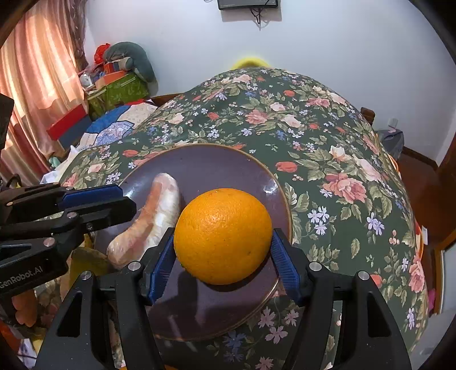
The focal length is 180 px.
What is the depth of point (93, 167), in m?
0.234
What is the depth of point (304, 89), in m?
0.369
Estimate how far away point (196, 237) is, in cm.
8.9
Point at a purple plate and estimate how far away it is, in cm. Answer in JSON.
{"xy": [273, 181], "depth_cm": 14.8}
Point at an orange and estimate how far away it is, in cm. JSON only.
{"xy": [223, 236], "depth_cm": 8.7}
